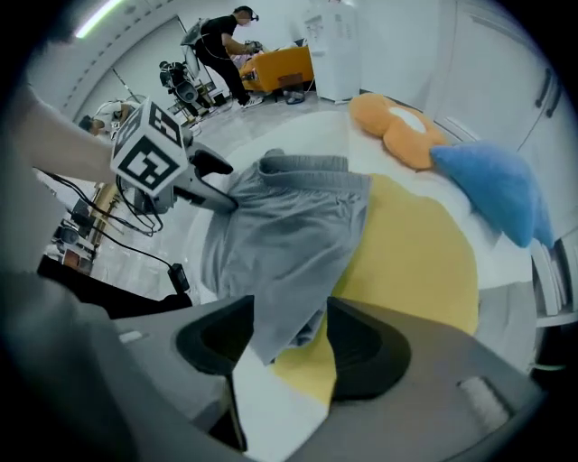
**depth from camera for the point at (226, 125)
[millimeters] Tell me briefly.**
Somewhere near 1165 mm.

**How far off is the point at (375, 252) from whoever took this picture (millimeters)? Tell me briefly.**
Approximately 139 mm.

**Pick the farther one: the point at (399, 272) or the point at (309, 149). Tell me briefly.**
The point at (309, 149), by depth.

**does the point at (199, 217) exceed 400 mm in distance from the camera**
Nope.

